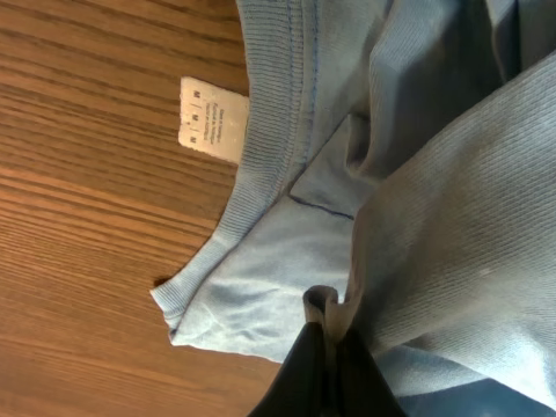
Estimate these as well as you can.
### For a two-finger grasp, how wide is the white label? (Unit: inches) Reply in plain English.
Looks like 0.9 inches.

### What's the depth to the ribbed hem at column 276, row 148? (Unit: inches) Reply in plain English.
5.1 inches or so.

